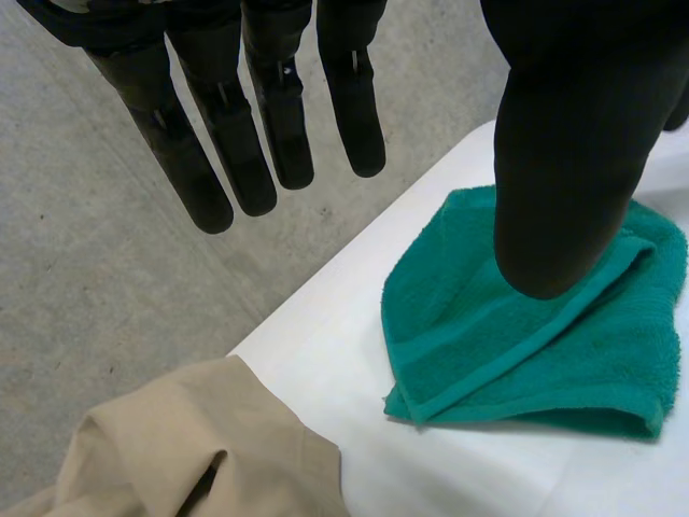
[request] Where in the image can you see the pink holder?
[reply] pink holder not visible
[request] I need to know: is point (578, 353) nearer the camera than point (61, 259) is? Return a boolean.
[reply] true
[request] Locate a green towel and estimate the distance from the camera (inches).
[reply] (518, 357), 12 in
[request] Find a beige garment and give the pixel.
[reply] (183, 452)
